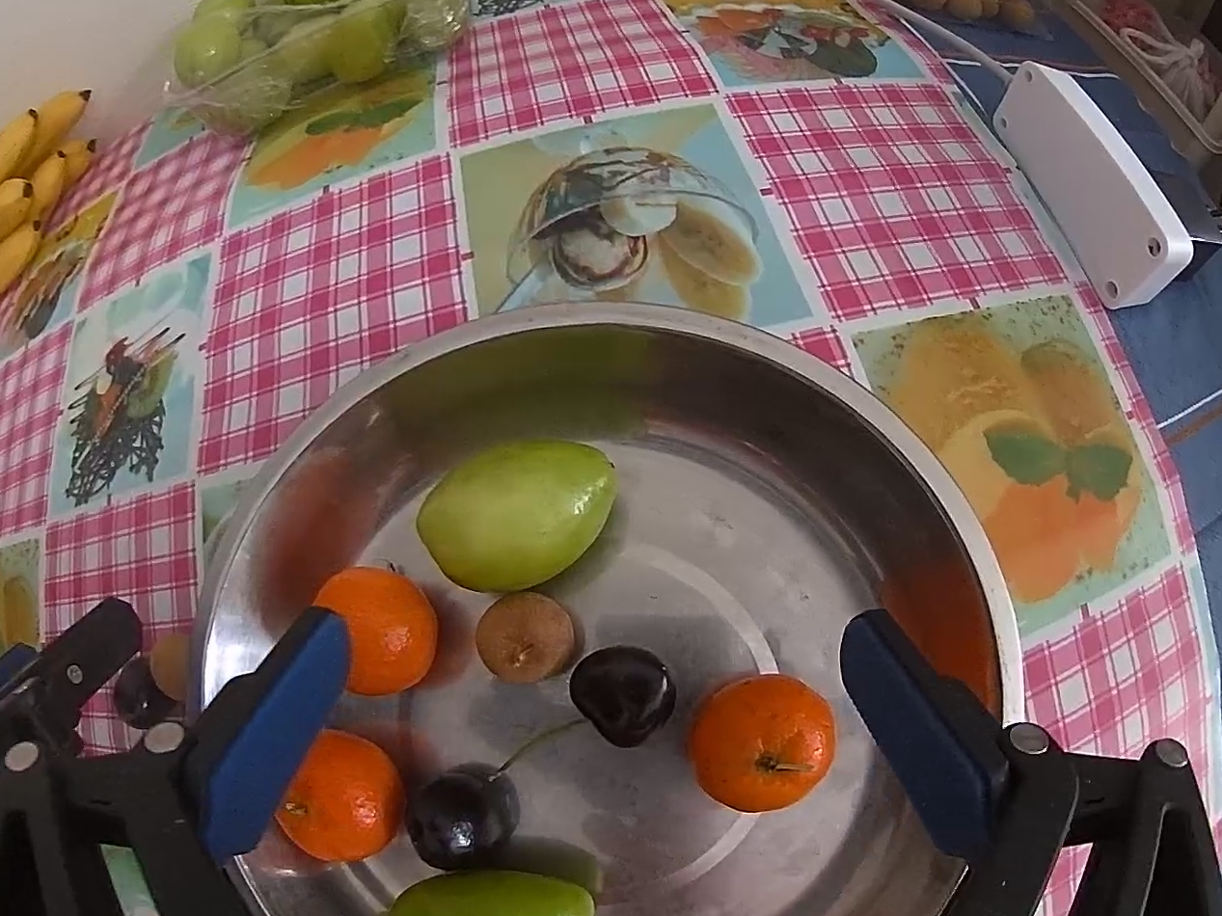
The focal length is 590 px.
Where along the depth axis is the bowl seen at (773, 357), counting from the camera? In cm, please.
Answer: roughly 15.4 centimeters
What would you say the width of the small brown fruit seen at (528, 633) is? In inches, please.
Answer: roughly 1.1 inches
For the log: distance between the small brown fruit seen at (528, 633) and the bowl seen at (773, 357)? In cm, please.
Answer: roughly 9.8 centimeters
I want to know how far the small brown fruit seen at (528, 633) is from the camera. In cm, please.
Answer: roughly 14.7 centimeters
